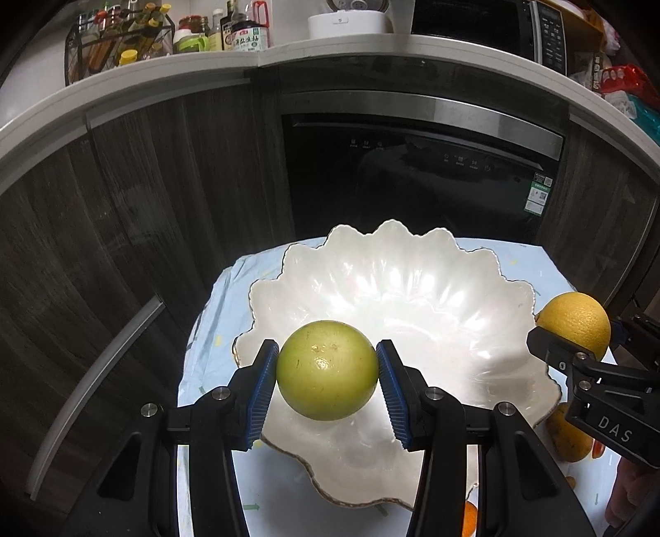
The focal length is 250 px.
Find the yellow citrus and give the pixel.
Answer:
(578, 320)

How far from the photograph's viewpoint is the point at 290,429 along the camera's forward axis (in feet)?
0.493

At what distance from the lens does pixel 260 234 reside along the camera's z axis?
2.054ft

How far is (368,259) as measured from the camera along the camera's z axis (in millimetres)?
282

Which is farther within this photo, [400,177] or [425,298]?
[400,177]

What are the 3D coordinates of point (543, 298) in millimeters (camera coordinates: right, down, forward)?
(317, 26, 268)

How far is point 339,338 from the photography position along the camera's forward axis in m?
0.101

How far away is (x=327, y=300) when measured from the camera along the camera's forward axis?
26.1 cm

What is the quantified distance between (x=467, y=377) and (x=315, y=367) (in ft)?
0.625

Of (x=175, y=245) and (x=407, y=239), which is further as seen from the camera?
(x=175, y=245)

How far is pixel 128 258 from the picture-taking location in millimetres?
311

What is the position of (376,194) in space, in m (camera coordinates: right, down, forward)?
(0.108, -0.185, 0.516)

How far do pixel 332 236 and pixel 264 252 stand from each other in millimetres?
131

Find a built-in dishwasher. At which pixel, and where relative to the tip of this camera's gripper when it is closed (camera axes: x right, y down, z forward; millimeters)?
[420, 174], offset (184, -244, 311)

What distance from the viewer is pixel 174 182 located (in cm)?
35.2

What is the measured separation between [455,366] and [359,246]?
16.5 centimetres

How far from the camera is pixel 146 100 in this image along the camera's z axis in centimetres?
23.3

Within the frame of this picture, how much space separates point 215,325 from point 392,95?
465 millimetres

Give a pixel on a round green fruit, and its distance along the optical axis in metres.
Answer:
[327,370], 0.092 metres

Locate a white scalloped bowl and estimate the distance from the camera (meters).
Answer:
[412,281], 0.282 meters

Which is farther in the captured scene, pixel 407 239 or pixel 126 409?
pixel 126 409
